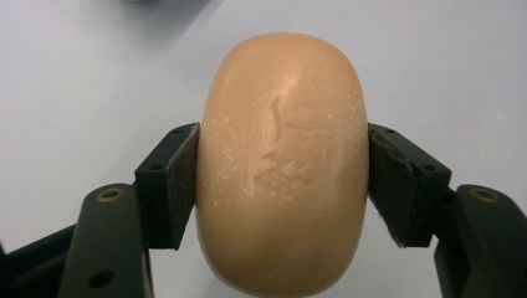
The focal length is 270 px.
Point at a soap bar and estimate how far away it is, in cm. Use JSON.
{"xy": [282, 169], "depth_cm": 7.9}
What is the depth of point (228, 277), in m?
0.086
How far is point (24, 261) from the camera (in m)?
0.062
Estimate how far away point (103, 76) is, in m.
0.202
